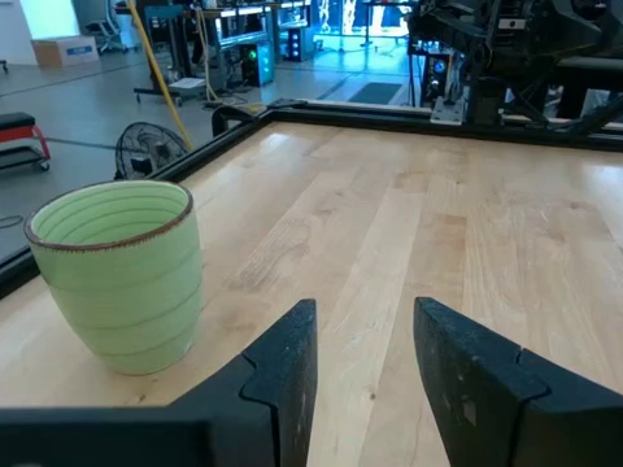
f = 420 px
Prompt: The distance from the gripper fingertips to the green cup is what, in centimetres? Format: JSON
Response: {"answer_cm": 15.1}

